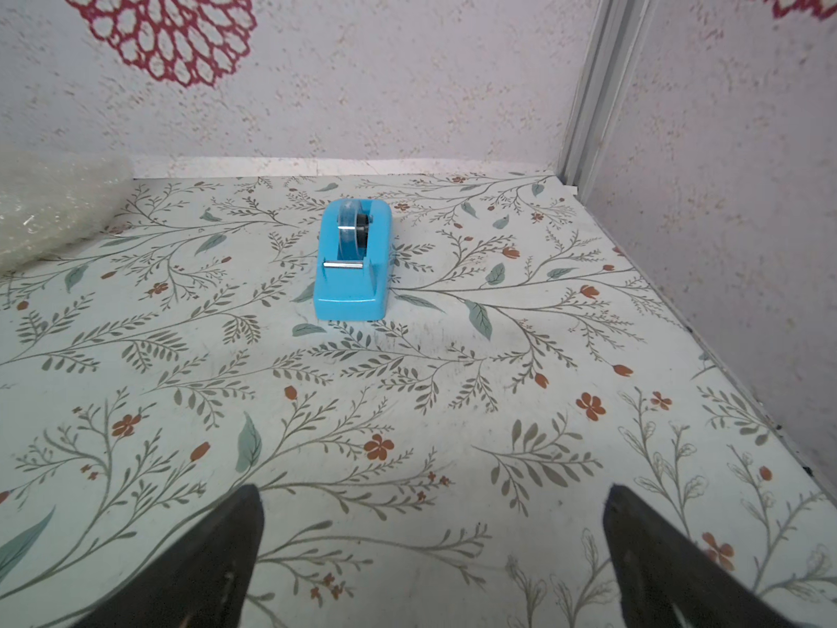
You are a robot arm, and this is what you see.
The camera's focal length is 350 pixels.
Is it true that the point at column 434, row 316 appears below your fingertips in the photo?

no

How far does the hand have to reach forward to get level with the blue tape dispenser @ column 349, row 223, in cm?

approximately 19.4 centimetres

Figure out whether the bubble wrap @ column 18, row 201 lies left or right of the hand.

left

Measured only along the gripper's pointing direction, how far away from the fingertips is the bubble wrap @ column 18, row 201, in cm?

approximately 20.3 centimetres

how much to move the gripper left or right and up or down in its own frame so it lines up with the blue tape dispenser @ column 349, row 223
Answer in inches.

left by 2.5 inches, then up by 1.0 inches

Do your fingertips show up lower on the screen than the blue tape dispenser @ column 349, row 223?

yes

